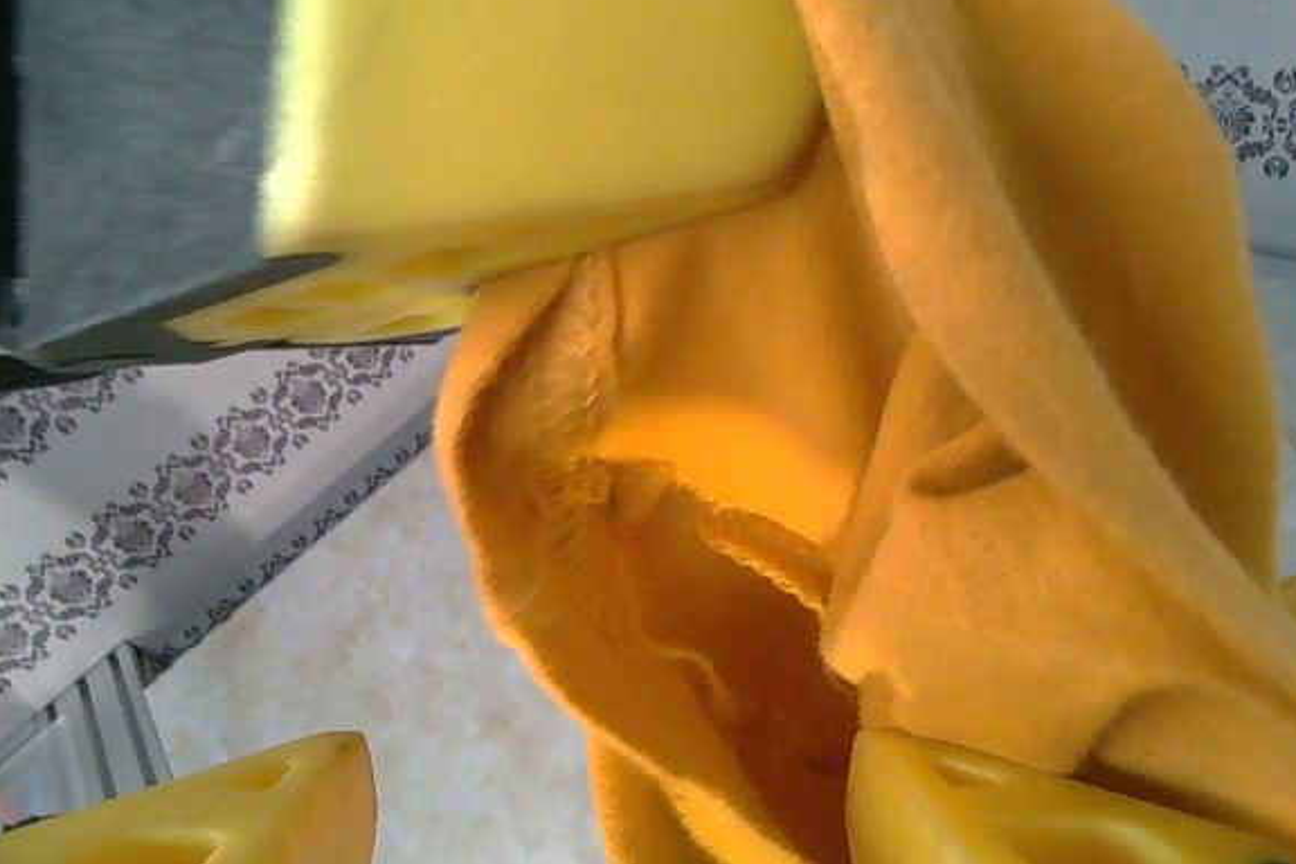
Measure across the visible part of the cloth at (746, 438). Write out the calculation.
Real size ~ 6.9 cm
Opposite edges: (456, 499), (1258, 333)
Size in the image = sqrt((1258 - 456)**2 + (499 - 333)**2) = 819 px
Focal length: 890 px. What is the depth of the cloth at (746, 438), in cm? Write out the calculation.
Distance = focal length * real size / size in the image = 890 * 6.9 / 819 = 7.5 cm
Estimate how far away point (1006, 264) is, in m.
0.06
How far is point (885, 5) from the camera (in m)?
0.06
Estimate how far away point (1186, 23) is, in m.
0.52
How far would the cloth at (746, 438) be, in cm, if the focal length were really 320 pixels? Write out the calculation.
Distance = focal length * real size / size in the image = 320 * 6.9 / 819 = 2.7 cm
